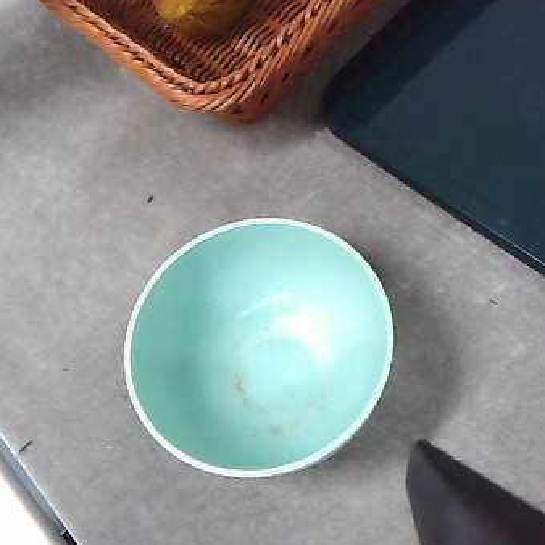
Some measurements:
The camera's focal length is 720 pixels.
To bring the teal-green bowl seen at x=260, y=339 to the dark teal tray seen at x=524, y=94, should the robot move it toward the left or the right side of the image?
right
Relative to the dark teal tray seen at x=524, y=94, is the teal-green bowl seen at x=260, y=339 up or down in the image?
down
